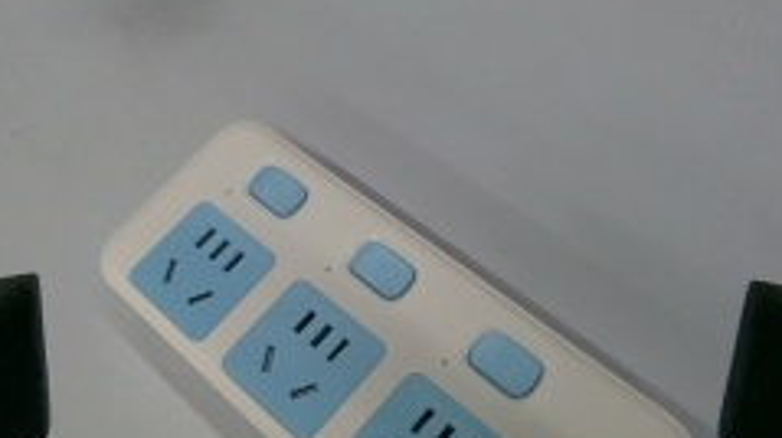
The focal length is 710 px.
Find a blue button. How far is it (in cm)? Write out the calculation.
Pixel: (505, 364)
Edge pixels: (480, 341), (535, 387)
Size in the image = sqrt((535 - 480)^2 + (387 - 341)^2) = 72 px
Actual size ≈ 1.8 cm
Distance from the camera = focal length * actual size / size in the image = 710 * 1.8 / 72 = 17.8 cm
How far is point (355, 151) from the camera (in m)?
0.251
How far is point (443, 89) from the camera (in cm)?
25.5
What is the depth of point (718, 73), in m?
0.238
